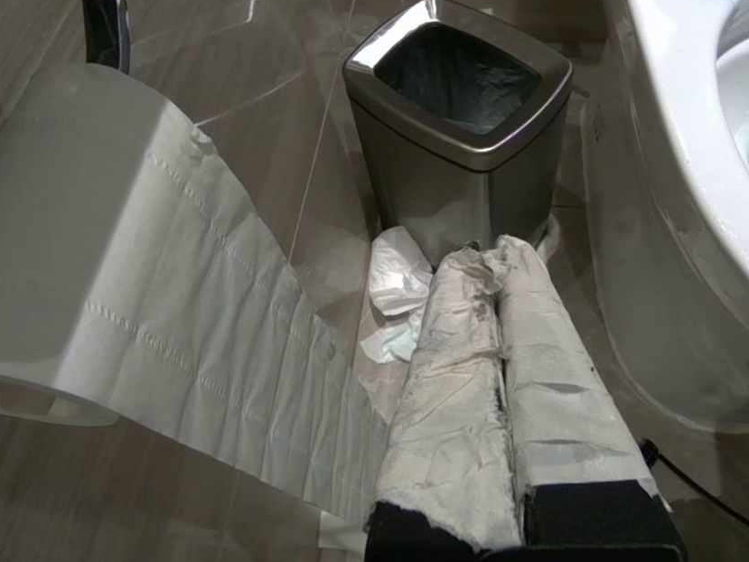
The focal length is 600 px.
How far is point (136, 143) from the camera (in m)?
0.197
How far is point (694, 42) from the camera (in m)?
0.479
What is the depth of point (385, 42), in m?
0.702
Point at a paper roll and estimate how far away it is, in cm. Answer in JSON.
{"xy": [25, 257], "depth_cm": 16.9}
